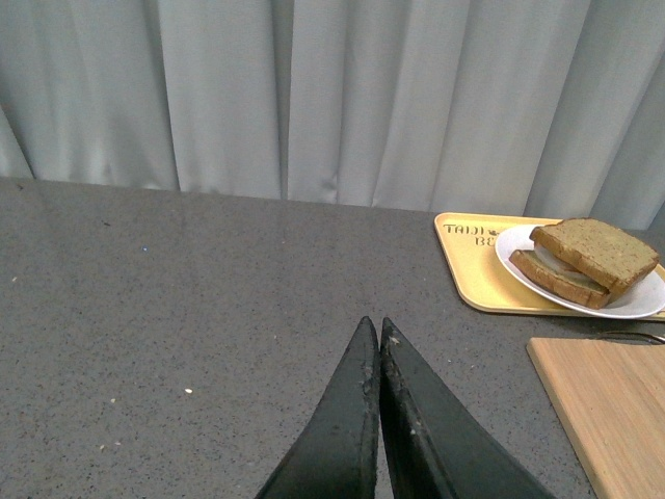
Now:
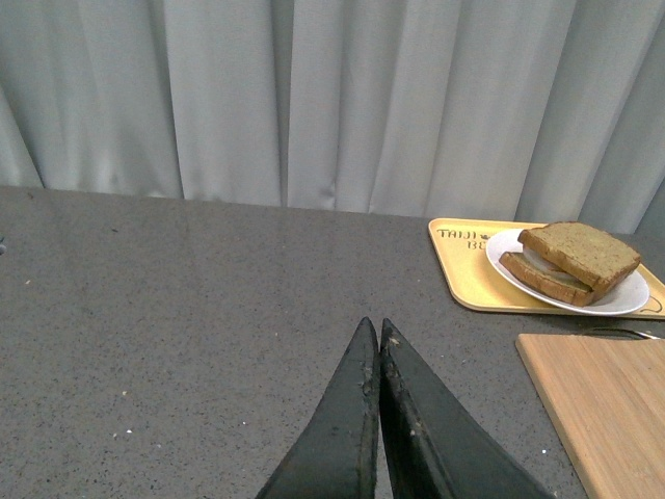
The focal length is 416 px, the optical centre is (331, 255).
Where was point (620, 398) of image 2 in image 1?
[639, 409]
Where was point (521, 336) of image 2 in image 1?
[532, 340]
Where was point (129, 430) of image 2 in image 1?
[117, 442]
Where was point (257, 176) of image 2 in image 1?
[256, 167]
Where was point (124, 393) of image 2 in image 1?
[113, 400]
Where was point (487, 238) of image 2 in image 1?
[496, 234]
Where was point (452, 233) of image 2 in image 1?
[459, 228]
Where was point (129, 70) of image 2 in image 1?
[121, 55]
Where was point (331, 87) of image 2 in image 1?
[334, 75]
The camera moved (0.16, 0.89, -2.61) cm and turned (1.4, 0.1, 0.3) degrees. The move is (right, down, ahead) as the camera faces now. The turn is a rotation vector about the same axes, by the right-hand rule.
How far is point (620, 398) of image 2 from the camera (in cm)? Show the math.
In image 1: (639, 409)
Lens distortion: small
With the camera's turn undone = (639, 409) rotated by (-1.4, -0.1, -0.3) degrees = (642, 419)
Parallax in x = 642 − 620 = 22 px
Pixels from centre = 642 − 331 = 311 px
Depth = (focal length × move right − pixels from centre × move ahead) ÷ parallax = (416 × 0.16 − 311 × (-2.61)) ÷ 22 = (66.56 − (-811.71)) ÷ 22 = 878.27 ÷ 22 = 39.9 cm
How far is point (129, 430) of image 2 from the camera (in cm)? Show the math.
In image 1: (117, 442)
Lens distortion: small
With the camera's turn undone = (117, 442) rotated by (-1.4, -0.1, -0.3) degrees = (115, 456)
Parallax in y = 456 − 430 = 26 px
Pixels from centre = 456 − 255 = 201 px
Depth = (focal length × move down − pixels from centre × move ahead) ÷ parallax = (416 × 0.89 − 201 × (-2.61)) ÷ 26 = (370.24 − (-524.61)) ÷ 26 = 894.85 ÷ 26 = 34.4 cm
